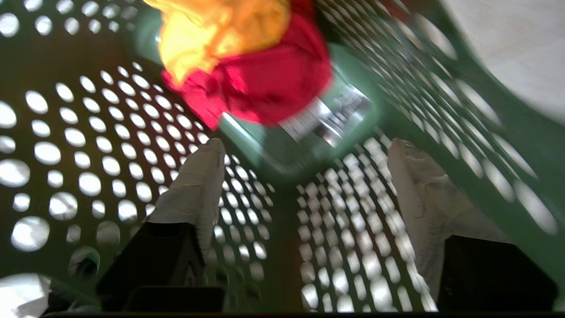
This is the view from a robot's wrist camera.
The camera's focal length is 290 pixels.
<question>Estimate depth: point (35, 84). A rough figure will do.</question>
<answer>About 0.24 metres.</answer>
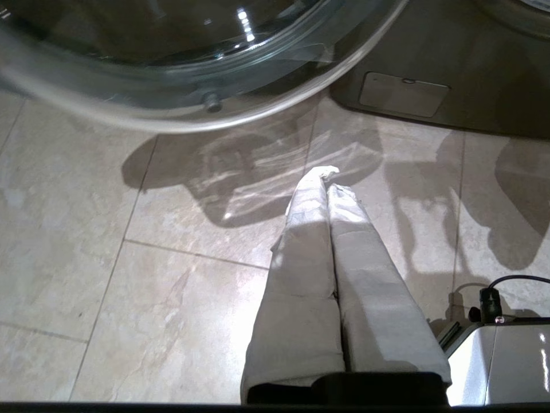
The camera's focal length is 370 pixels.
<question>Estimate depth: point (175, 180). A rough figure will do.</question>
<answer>About 0.80 metres.</answer>
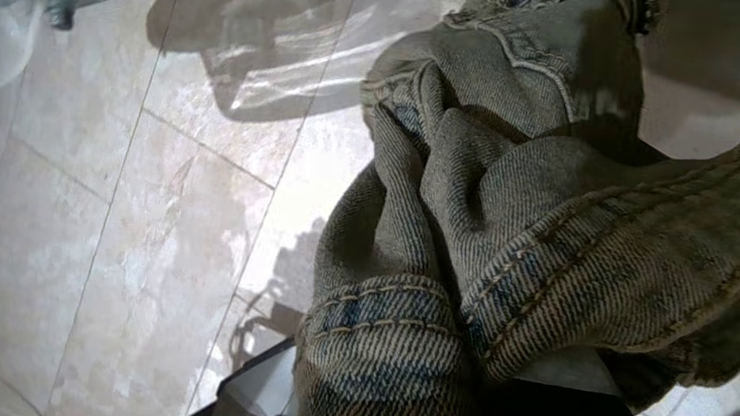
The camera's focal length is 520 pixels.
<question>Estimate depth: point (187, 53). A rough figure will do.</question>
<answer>About 0.96 metres.</answer>
